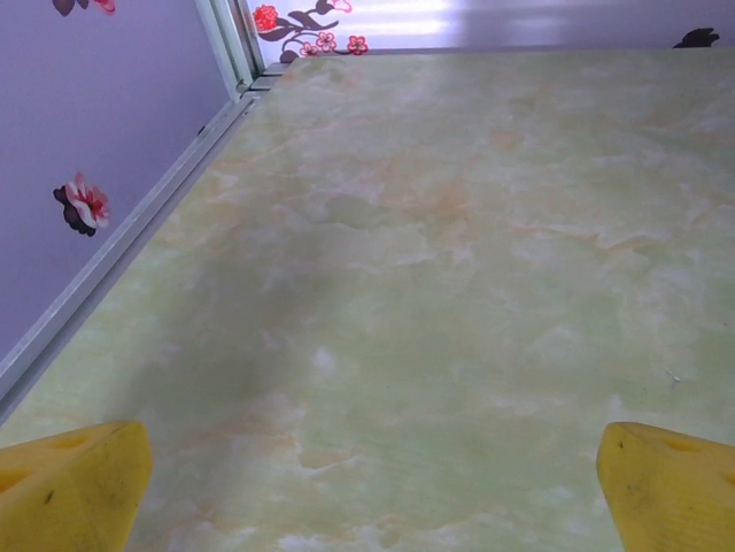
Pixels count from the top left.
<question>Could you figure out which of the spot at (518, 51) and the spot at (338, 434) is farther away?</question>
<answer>The spot at (518, 51)</answer>
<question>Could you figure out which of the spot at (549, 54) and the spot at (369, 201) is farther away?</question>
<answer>The spot at (549, 54)</answer>
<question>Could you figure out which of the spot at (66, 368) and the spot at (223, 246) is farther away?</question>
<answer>The spot at (223, 246)</answer>
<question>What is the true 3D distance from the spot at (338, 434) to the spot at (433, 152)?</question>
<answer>Approx. 190mm</answer>
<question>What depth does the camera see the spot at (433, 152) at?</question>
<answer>Approx. 290mm</answer>
